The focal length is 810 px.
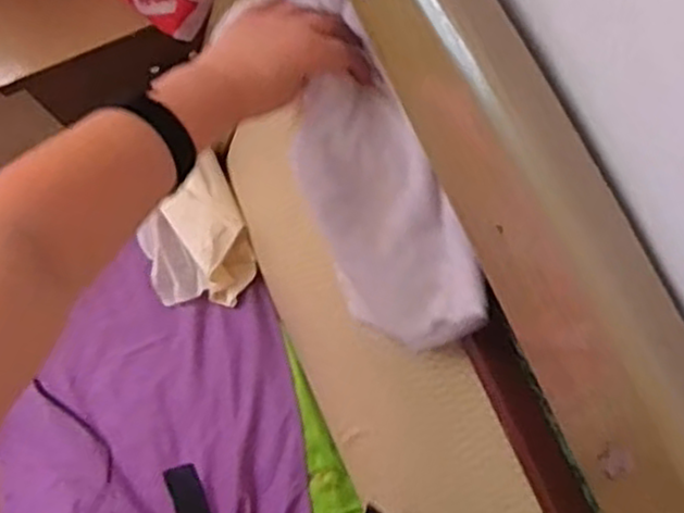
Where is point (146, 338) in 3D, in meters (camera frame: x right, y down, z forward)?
(-0.234, 0.097, 0.976)

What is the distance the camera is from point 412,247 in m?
0.604

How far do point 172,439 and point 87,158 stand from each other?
0.603 metres

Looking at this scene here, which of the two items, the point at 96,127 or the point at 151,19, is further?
the point at 151,19

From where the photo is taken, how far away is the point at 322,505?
93.4 centimetres

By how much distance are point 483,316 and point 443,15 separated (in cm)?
20.8

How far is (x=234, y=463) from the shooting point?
956 millimetres

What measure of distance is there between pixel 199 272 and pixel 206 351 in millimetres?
95

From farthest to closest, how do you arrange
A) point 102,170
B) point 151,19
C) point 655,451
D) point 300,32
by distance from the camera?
1. point 151,19
2. point 300,32
3. point 655,451
4. point 102,170

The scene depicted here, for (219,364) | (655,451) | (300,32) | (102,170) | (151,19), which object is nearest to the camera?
(102,170)

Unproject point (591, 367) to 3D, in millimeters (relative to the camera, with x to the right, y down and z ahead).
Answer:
(155, 69, 512)

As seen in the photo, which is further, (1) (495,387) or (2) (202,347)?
(2) (202,347)

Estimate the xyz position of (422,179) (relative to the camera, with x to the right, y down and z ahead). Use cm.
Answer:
(6.0, -5.8, 59.9)

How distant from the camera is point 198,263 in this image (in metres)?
0.937

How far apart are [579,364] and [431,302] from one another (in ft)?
0.396

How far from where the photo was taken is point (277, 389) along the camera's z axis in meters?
0.958

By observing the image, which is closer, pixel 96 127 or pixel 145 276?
pixel 96 127

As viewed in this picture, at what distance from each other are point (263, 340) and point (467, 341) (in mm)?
405

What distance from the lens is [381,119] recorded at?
615mm

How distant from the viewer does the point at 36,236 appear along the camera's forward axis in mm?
401

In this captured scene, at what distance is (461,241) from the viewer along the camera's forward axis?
0.582 metres

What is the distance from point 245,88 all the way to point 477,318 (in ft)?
0.748

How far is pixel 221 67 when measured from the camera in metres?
0.522
